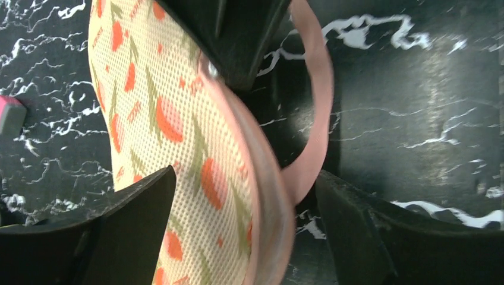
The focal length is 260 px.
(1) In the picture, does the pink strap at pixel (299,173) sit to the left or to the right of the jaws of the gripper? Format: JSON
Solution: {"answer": "right"}
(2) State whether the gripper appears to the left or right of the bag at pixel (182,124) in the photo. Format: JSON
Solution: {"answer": "right"}
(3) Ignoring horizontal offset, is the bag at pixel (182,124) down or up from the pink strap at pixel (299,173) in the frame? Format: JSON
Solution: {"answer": "up"}
